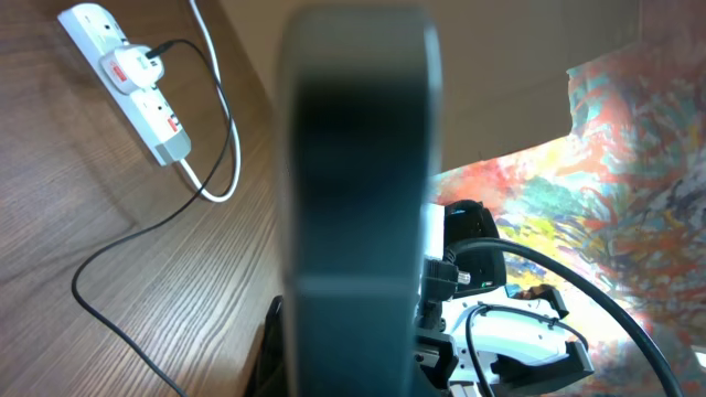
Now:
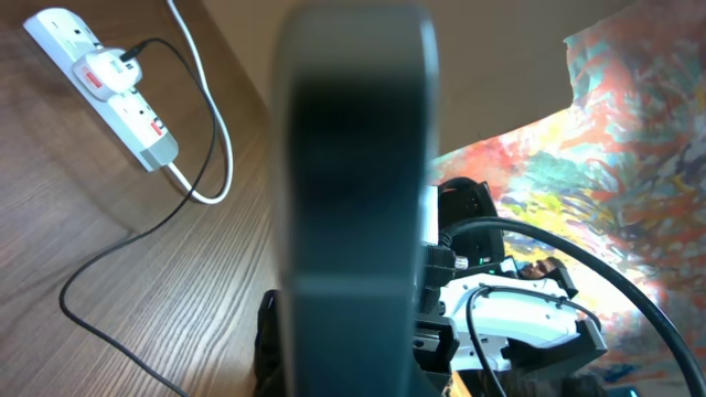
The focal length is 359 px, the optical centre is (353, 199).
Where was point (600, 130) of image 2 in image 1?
[596, 160]
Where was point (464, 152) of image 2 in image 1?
[463, 171]
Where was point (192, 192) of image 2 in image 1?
[202, 189]
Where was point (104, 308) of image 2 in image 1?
[110, 294]
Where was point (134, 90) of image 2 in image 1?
[154, 87]
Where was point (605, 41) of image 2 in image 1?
[605, 75]
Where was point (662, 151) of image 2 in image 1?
[654, 185]
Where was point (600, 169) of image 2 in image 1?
[594, 198]
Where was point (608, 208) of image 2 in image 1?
[599, 237]
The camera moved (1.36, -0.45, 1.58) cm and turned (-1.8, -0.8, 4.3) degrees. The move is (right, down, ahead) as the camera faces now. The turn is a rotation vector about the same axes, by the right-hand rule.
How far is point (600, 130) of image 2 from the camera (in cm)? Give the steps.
Same point in image 1: (596, 160)
Lens distortion: small
With the camera's turn undone = (596, 160) rotated by (1.8, 0.8, -4.3) degrees = (600, 130)
Disparity in x = 600 − 600 = 0 px, too small to triangulate
Depth by eye ≈ 240.4 cm
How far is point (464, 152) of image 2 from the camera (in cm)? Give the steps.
Same point in image 1: (463, 171)
Lens distortion: small
With the camera's turn undone = (463, 171) rotated by (1.8, 0.8, -4.3) degrees = (466, 151)
Disparity in x = 466 − 464 = 2 px, too small to triangulate
Depth by eye ≈ 254.2 cm
